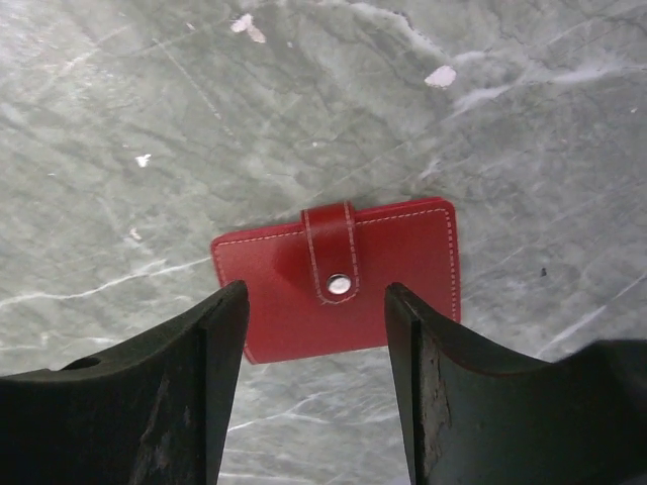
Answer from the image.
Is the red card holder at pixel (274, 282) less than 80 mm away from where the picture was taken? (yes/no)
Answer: No.
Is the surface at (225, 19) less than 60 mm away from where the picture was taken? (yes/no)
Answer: No.
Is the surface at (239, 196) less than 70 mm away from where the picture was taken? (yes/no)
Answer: No.
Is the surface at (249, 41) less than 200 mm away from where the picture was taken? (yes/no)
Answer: Yes.
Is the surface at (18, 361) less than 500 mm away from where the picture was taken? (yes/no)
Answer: Yes.
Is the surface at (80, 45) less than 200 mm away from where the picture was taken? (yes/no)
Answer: Yes.
